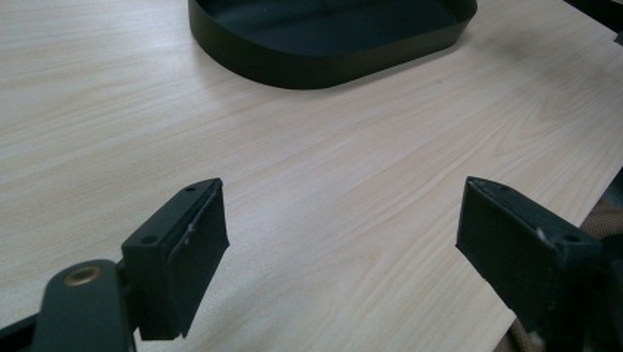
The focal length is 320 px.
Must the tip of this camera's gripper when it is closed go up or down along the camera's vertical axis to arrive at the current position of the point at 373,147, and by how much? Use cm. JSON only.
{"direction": "up", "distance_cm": 2.7}

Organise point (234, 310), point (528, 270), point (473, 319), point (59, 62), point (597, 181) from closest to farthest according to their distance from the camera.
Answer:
point (528, 270) < point (234, 310) < point (473, 319) < point (59, 62) < point (597, 181)

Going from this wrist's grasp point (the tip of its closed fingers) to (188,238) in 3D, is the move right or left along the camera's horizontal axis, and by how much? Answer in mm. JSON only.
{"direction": "left", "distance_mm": 39}

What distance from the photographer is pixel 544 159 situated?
253 millimetres

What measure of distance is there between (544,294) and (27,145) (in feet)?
0.71

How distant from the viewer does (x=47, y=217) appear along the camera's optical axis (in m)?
0.14

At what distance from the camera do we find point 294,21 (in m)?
0.28

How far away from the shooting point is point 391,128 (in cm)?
23.0

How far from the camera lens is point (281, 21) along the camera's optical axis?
270mm

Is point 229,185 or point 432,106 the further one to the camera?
point 432,106

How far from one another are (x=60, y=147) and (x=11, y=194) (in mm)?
31

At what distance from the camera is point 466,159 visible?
9.10 inches

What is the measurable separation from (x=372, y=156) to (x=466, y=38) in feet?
0.73

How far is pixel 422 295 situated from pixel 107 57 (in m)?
0.24

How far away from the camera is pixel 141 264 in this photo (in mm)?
65

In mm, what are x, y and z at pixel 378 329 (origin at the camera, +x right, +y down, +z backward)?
(32, 73, -151)

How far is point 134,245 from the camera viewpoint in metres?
0.07

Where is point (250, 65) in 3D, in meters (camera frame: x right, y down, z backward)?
(-0.041, -0.075, -0.214)

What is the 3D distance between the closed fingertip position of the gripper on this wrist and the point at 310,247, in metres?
0.06

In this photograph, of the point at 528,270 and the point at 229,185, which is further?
the point at 229,185

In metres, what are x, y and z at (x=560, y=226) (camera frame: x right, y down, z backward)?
(0.053, 0.011, -0.067)

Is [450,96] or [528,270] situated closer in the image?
[528,270]

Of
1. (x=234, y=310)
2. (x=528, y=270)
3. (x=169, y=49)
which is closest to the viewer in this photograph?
(x=528, y=270)

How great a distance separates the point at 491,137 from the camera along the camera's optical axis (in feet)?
0.83

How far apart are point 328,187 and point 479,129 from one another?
147 mm

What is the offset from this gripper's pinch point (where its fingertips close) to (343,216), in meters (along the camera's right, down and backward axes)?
(0.008, 0.015, -0.067)

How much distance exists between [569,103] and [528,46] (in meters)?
0.09
